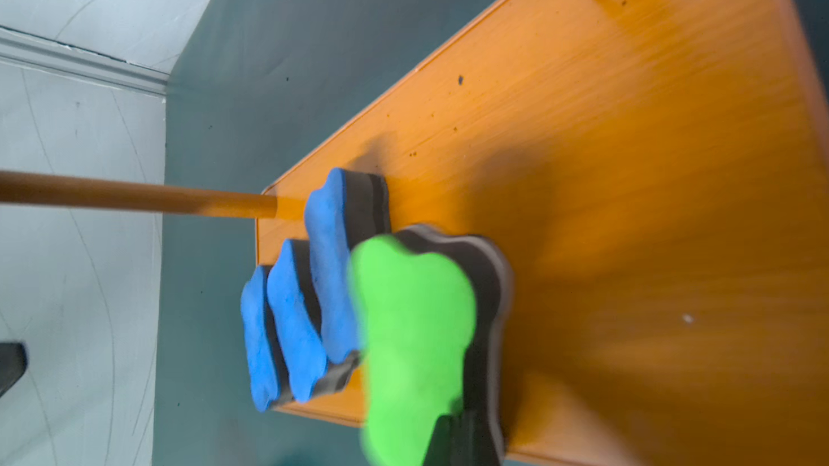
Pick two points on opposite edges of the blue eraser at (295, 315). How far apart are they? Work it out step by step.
Physical span ≈ 7.0 cm
Opposite edges: (282, 244), (311, 396)
Span in pixels = √((311 − 282)² + (396 − 244)²) = 155 px
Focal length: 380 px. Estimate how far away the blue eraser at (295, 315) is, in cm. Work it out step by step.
Distance = focal length × physical span ÷ span in pixels = 380 × 7.0 ÷ 155 = 17.2 cm
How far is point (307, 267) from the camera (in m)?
0.18
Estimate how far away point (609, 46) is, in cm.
11.1
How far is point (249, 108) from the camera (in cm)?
34.0
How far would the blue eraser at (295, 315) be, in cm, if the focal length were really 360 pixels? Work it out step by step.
Distance = focal length × physical span ÷ span in pixels = 360 × 7.0 ÷ 155 = 16.3 cm
